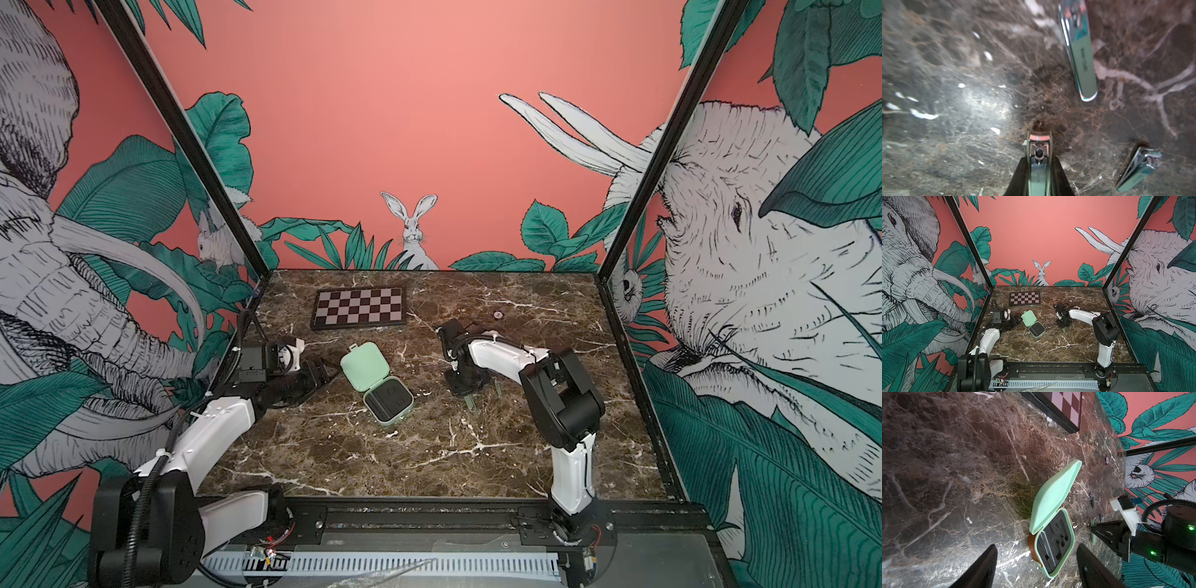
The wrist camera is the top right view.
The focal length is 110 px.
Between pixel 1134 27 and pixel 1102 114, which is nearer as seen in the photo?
pixel 1134 27

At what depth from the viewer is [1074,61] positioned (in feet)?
0.212

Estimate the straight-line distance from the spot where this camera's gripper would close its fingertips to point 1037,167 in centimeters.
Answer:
1.1

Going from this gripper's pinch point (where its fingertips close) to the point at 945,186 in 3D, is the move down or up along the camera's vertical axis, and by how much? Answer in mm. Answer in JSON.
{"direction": "down", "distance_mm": 36}

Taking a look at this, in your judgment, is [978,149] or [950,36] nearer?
[950,36]

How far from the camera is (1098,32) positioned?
65mm

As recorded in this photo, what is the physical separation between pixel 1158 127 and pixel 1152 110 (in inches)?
0.72

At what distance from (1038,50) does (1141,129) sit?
10.0 centimetres

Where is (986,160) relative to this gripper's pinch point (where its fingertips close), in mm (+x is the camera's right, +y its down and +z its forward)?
(-49, 3, 9)

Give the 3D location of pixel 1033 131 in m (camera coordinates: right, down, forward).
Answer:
(-0.003, 0.025, 0.091)

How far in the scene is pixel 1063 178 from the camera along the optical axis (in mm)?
70

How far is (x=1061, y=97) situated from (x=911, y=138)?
0.134 m

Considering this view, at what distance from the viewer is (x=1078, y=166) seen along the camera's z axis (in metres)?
0.105

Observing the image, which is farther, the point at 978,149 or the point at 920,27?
the point at 978,149

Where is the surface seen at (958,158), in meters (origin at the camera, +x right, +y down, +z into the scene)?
(-0.075, 0.052, 0.104)

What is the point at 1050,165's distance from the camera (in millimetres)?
85

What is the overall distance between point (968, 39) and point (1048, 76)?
2.13 inches

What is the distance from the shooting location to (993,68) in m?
0.074

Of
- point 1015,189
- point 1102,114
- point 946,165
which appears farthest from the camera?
point 946,165

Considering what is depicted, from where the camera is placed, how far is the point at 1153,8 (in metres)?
0.060

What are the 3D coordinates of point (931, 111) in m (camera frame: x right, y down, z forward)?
(-0.084, 0.009, 0.087)

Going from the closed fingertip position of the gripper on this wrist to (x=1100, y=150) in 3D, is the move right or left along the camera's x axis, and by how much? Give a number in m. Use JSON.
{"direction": "right", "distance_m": 0.055}

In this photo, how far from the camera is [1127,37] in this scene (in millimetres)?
65

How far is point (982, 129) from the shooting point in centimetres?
9.1

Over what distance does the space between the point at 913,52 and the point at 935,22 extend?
0.083 feet

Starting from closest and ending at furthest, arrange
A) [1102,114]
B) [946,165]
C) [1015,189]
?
[1015,189] < [1102,114] < [946,165]

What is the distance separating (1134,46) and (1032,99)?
7.1cm
